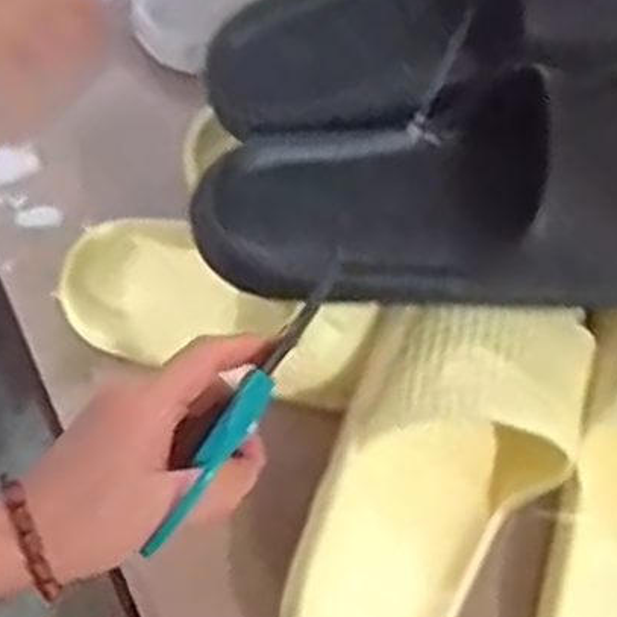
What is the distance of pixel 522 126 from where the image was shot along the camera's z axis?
48.5 centimetres

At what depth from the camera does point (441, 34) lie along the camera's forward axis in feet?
1.711

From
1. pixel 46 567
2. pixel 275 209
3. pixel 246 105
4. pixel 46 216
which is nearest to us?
pixel 46 567

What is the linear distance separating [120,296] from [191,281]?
0.041 m

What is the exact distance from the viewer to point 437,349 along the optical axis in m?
0.502

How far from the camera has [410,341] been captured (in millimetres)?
509

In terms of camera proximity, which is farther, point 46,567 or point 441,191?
point 441,191

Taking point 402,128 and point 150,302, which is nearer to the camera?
point 402,128

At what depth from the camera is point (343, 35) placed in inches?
21.01

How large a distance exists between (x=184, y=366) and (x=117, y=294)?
18.5 centimetres

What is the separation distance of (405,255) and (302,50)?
5.14 inches

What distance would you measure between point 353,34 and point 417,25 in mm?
34

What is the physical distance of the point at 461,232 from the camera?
48.8 centimetres

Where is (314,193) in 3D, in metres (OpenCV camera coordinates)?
(0.003, -0.056, 0.494)

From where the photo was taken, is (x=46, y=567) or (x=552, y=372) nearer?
(x=46, y=567)

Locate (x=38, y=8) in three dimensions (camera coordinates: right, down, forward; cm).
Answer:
(-16.7, -18.6, 63.0)

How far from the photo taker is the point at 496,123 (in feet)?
1.630

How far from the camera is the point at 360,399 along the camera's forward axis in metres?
0.515

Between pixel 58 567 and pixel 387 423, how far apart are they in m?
0.184

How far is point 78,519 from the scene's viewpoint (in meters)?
0.381

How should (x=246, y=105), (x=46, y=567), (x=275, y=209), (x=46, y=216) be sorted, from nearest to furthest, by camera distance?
(x=46, y=567) → (x=275, y=209) → (x=246, y=105) → (x=46, y=216)

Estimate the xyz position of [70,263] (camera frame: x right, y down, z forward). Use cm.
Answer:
(-13.5, -2.6, 57.7)

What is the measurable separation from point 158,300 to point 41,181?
0.376 ft
